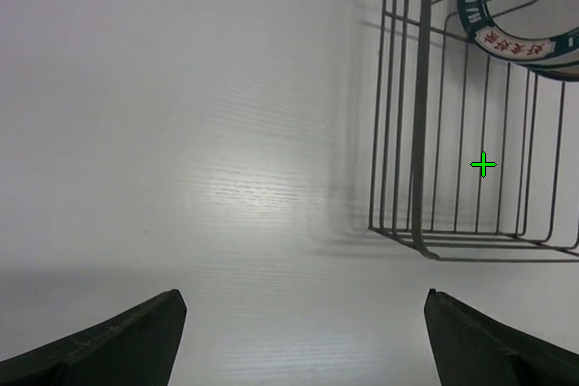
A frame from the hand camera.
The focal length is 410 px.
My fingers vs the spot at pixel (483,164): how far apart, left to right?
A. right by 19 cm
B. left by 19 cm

A

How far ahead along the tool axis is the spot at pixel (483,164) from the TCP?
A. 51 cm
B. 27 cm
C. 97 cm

B

